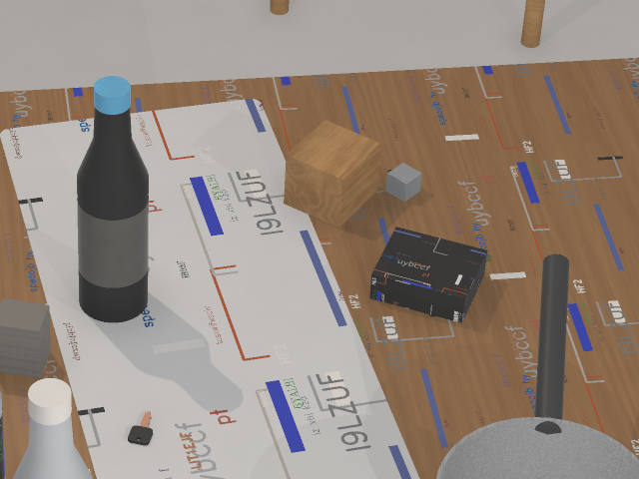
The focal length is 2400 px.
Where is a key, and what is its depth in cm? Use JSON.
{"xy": [141, 431], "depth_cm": 197.2}
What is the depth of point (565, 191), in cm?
225.0
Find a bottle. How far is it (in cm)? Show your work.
Position in the image: (113, 212)
Opposite edges: (77, 199), (148, 199)
Size in the image = 148 − 77 = 71 px
True size ≈ 5.9 cm
Distance = focal length × true size ÷ size in the image = 2400 × 5.9 ÷ 71 = 199.4 cm
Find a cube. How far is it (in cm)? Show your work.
Position in the image: (403, 182)
Opposite edges: (395, 196), (411, 168)
Size in the image = √((411 − 395)² + (196 − 168)²) = 32 px
True size ≈ 3.0 cm
Distance = focal length × true size ÷ size in the image = 2400 × 3.0 ÷ 32 = 225.0 cm
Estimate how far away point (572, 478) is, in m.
1.905
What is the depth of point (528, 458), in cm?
190.0
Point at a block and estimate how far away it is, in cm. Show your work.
Position in the image: (24, 337)
Opposite edges: (25, 301), (25, 375)
Size in the image = 375 − 301 = 74 px
True size ≈ 6.3 cm
Distance = focal length × true size ÷ size in the image = 2400 × 6.3 ÷ 74 = 204.3 cm
